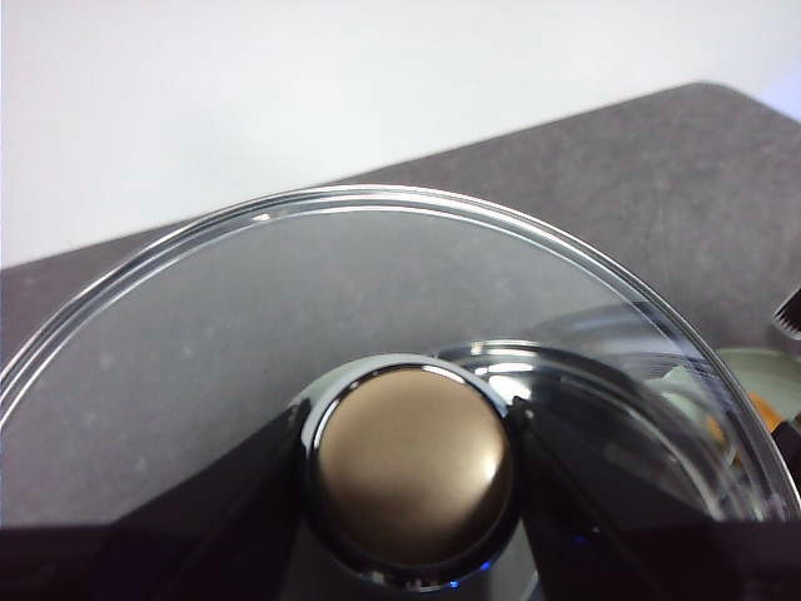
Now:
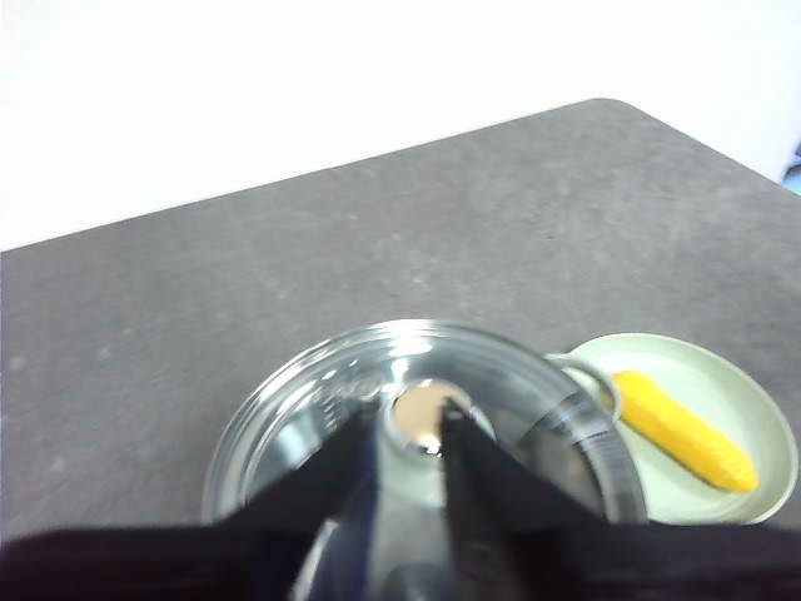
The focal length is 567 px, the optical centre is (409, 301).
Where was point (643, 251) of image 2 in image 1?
[754, 253]
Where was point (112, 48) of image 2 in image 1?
[196, 46]
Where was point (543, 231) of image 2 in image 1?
[639, 230]
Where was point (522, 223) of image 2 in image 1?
[614, 221]
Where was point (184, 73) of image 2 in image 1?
[266, 69]
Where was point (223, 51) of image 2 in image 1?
[304, 46]
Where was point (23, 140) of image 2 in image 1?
[112, 140]
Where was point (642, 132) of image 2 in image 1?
[750, 118]
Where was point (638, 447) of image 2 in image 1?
hidden
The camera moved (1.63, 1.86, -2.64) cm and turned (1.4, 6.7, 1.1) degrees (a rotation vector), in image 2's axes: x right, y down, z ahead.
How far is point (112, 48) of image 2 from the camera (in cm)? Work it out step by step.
Match in image 1: (196, 46)
Lens distortion: small
Without the rotation = (196, 46) rotated by (-1.4, -6.7, -1.1) degrees = (114, 54)
Shift in y = 54 − 48 = 6 px, too small to triangulate
Depth ≈ 62.0 cm
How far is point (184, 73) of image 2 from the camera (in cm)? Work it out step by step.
Match in image 1: (266, 69)
Lens distortion: small
Without the rotation = (266, 69) rotated by (-1.4, -6.7, -1.1) degrees = (190, 80)
Shift in y = 80 − 73 = 7 px, too small to triangulate
Depth ≈ 67.1 cm
